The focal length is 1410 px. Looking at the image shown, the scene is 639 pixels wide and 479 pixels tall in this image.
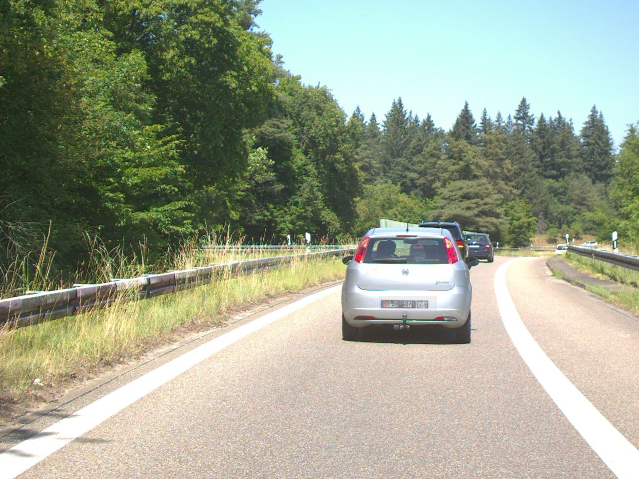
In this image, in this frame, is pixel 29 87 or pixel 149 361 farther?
pixel 29 87

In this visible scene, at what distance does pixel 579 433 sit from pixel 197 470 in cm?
322

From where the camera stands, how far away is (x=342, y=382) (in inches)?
534

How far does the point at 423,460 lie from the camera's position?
9.23m

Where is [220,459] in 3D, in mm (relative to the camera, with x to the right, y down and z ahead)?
(-632, 1393, 9030)

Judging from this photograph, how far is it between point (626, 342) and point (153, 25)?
25.6 meters

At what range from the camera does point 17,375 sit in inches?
462

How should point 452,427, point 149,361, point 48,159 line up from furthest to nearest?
point 48,159 → point 149,361 → point 452,427

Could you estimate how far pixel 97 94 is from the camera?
30797mm

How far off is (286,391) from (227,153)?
30.7 meters

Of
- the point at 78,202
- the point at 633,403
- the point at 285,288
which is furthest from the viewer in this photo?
the point at 78,202

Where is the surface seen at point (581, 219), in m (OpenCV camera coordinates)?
(14.38, -1.09, 77.47)

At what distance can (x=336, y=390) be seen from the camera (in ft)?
42.4

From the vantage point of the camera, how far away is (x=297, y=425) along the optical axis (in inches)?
420

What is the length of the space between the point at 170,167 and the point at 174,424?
86.1 ft

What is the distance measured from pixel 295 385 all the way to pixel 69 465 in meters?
4.60

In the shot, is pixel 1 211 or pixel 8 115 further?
pixel 1 211

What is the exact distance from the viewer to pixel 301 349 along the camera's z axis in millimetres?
16796

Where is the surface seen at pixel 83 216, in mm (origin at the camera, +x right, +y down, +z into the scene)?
(-5723, -546, 34313)

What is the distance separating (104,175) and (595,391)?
2252 centimetres

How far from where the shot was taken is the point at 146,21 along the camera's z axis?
133ft

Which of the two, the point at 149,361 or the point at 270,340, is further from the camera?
the point at 270,340

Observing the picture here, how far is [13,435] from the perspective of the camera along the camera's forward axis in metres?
9.84
